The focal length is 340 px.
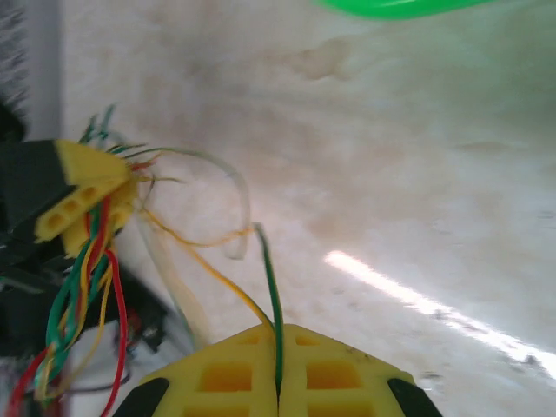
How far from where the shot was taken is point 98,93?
1.531 ft

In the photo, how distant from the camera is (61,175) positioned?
0.587 feet

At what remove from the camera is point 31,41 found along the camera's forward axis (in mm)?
557

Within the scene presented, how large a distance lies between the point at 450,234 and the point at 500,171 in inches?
1.62

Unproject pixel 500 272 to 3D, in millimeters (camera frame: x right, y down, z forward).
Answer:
(114, 31, 173)

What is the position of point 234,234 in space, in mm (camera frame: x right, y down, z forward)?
(-39, 20, 308)

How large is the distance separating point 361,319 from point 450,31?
0.179 metres

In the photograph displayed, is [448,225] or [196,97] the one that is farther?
[196,97]

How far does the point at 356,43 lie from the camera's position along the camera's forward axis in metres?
0.211

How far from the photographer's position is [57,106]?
0.611 meters

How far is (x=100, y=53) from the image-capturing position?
1.478 ft

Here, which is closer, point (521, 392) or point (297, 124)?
point (521, 392)

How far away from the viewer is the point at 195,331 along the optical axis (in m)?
0.372

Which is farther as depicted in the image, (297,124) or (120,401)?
(120,401)

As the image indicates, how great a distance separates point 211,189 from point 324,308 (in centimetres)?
15.2

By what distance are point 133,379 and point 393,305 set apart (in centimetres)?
44.5

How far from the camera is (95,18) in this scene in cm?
44.8
